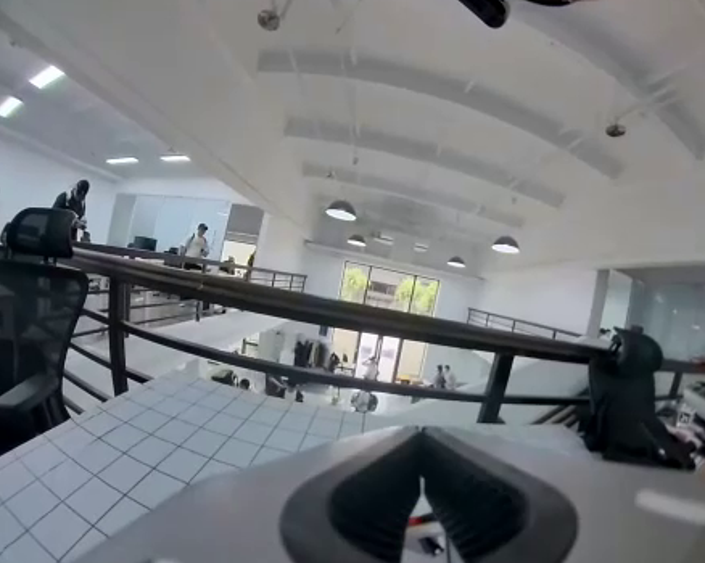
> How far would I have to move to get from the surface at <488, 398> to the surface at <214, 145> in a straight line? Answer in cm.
Approximately 387 centimetres.
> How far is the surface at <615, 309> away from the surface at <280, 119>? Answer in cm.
They're about 725 centimetres apart.
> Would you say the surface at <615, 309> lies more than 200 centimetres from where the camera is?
yes
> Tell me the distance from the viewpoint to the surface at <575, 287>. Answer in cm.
Close to 321 centimetres.
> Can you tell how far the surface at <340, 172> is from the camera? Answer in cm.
540 centimetres.
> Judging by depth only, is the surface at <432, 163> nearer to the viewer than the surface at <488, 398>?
no
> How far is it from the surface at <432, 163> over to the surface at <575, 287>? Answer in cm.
Somewhere around 350 centimetres.
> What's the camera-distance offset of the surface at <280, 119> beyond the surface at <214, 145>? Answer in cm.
Estimated 106 centimetres.
